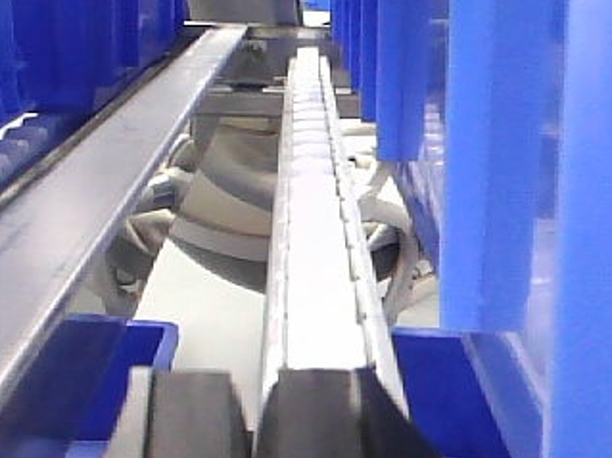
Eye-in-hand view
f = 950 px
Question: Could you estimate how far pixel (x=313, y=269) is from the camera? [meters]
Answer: Approximately 0.382 m.

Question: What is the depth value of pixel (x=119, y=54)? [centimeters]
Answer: About 62.5 cm from the camera.

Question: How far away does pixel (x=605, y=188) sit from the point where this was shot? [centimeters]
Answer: Looks like 16.5 cm.

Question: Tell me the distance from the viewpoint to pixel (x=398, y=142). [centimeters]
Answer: Roughly 44.5 cm.

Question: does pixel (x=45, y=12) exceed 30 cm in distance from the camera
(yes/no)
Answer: yes

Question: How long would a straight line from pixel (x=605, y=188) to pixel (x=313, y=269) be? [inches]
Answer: It comes to 8.8 in.

